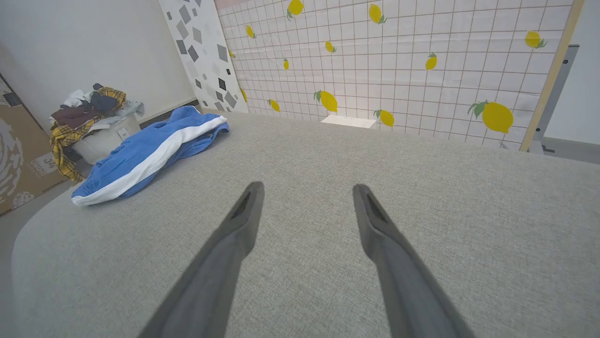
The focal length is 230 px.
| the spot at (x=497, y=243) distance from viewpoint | 0.181 m |
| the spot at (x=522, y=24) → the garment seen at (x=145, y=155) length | 0.869 m |
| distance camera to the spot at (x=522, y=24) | 0.533 m |
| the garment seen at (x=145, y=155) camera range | 0.363 m |
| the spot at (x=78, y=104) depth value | 1.174 m |
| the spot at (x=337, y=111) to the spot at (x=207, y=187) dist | 0.793 m |
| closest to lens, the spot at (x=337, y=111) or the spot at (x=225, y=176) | the spot at (x=225, y=176) |
